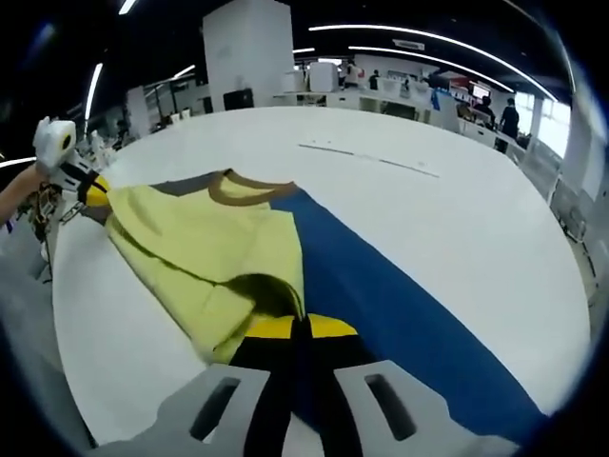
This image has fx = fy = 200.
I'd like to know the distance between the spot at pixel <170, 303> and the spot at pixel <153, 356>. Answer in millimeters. They're about 51 millimeters apart.
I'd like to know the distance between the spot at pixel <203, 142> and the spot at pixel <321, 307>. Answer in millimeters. They're about 596 millimeters apart.
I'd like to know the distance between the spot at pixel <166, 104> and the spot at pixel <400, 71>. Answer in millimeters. They're about 7060 millimeters apart.
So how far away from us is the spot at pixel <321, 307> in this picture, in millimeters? Depth: 137 millimeters.
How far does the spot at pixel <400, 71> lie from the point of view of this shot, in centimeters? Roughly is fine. Roughly 424 centimeters.
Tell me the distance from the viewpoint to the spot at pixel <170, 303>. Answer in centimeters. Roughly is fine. 13 centimeters.
